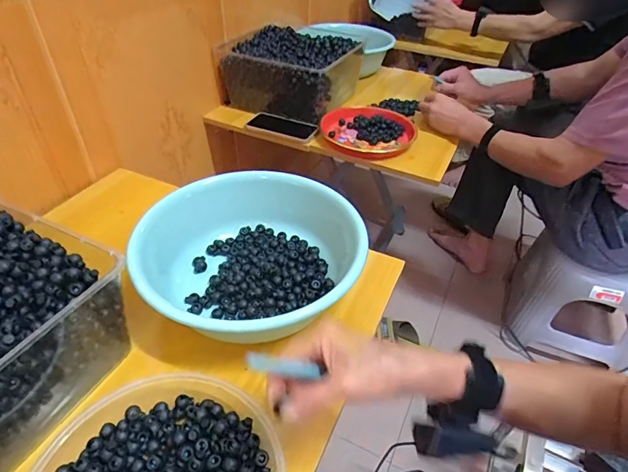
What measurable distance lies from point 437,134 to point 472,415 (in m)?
0.74

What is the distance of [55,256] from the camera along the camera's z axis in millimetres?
461

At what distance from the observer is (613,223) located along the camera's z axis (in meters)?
0.81

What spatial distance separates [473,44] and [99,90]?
120.2 centimetres

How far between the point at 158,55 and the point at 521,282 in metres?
1.21

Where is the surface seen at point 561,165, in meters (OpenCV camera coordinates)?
(0.467, -0.133, 0.770)

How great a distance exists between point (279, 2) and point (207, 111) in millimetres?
389

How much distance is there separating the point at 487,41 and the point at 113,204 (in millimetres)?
1275

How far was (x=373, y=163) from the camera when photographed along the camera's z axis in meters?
0.86

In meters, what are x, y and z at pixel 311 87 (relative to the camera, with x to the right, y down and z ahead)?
(-0.006, -0.318, 0.873)

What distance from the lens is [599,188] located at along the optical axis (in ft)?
2.72

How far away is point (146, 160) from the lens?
2.892ft

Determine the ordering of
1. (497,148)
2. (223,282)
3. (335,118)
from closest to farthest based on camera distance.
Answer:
(223,282)
(497,148)
(335,118)

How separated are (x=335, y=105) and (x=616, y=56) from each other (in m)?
0.68

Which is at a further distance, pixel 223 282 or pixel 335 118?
pixel 335 118

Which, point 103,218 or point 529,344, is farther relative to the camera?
point 529,344

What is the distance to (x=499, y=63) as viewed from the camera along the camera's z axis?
56.78 inches

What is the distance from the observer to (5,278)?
17.40 inches

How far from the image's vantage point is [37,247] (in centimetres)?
46.7

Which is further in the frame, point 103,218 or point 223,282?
point 103,218

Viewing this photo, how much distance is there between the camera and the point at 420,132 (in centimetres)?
92.7

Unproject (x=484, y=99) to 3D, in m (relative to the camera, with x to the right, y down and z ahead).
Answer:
(0.429, -0.344, 1.026)

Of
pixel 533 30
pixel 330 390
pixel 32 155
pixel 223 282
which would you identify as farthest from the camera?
pixel 533 30
